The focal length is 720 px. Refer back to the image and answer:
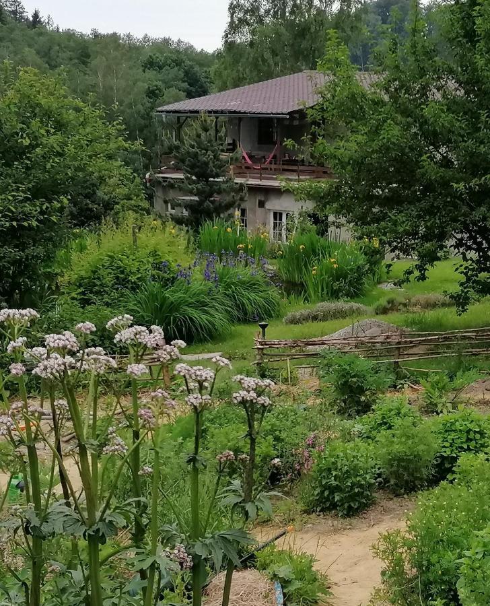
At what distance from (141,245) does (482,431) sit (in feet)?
28.5

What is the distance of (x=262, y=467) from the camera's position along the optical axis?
18.1 feet

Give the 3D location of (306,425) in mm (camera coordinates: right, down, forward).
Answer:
(557, 1105, 6551)

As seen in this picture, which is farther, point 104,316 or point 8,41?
point 8,41

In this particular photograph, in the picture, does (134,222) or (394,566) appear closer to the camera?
(394,566)

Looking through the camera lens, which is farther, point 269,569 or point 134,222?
point 134,222

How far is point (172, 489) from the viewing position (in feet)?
16.4

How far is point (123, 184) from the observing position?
28094 mm

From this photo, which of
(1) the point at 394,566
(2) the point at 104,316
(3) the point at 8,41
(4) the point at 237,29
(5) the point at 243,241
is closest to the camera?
(1) the point at 394,566

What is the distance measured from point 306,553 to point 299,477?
4.64 feet

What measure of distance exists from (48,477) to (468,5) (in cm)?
840

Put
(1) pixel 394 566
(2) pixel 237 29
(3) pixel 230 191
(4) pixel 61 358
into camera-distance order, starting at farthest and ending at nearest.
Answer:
(2) pixel 237 29 > (3) pixel 230 191 > (1) pixel 394 566 > (4) pixel 61 358

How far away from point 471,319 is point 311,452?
24.0 ft

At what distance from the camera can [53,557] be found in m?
2.83

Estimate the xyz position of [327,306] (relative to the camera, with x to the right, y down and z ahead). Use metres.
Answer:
(1.61, 0.06, 14.10)

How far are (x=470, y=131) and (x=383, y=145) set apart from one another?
1131mm

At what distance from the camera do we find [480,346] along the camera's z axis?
10352 mm

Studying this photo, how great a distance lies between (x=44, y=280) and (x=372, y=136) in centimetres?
559

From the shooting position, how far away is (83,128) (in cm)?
1450

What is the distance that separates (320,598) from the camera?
403cm

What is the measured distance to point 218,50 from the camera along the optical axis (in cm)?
4312

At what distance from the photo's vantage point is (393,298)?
14.6 m

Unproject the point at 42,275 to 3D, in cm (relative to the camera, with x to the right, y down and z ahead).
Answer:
(-321, -44, 1147)
